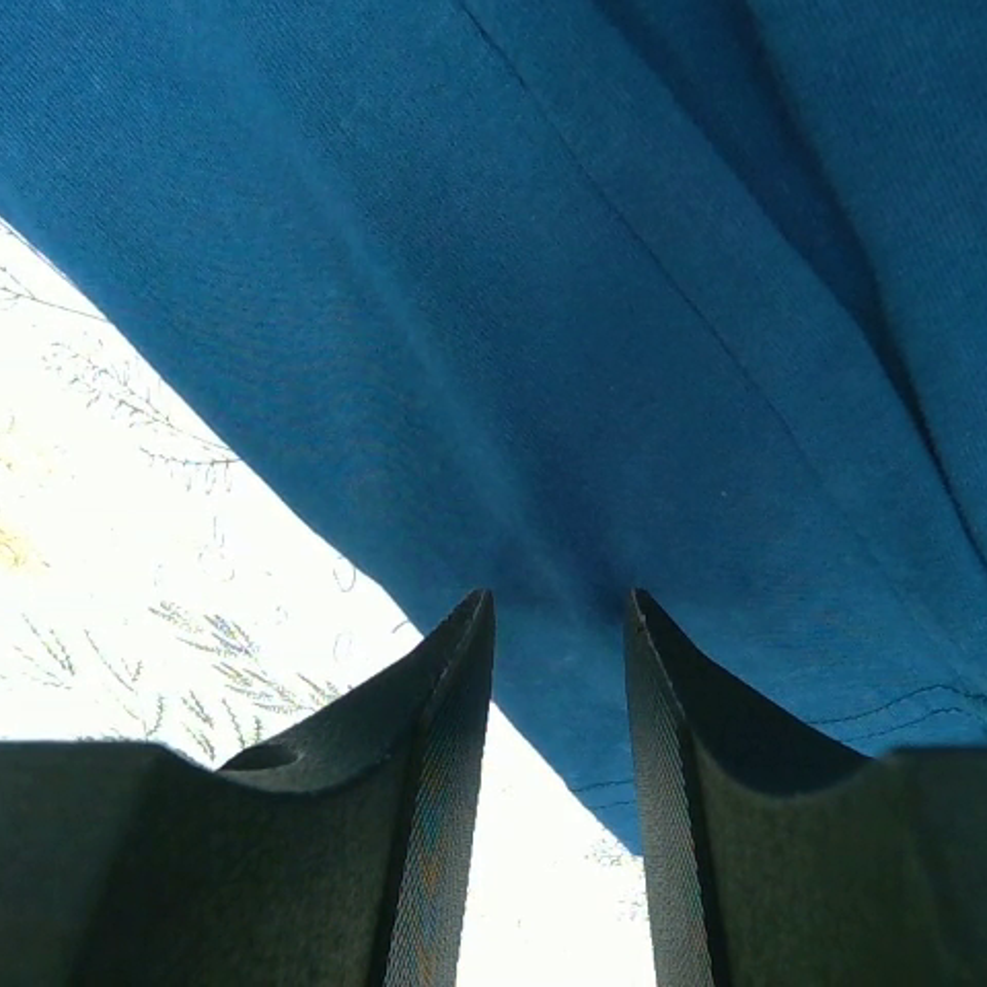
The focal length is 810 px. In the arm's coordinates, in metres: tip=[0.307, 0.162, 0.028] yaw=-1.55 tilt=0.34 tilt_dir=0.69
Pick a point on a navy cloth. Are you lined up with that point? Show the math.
Navy cloth: pixel (794, 317)
Where the gripper would land: (565, 579)
Offset right in the image ≈ 0.034 m
Offset up in the image ≈ 0.056 m
Image right, in the arm's axes = (cos(yaw), sin(yaw)) = (cos(-1.55), sin(-1.55)) = (0.021, -1.000)
Image up, in the arm's axes = (-sin(yaw), cos(yaw)) = (1.000, 0.021)
Move = offset right × image right + offset up × image up = 0.034 × (0.021, -1.000) + 0.056 × (1.000, 0.021) = (0.057, -0.033) m
Goal = tip + move = (0.307, 0.162) + (0.057, -0.033) = (0.364, 0.129) m
Length of the move = √(0.057² + (-0.033)²) = 0.066 m
Lined up (within 0.02 m)? 0.066 ≥ 0.02, so no
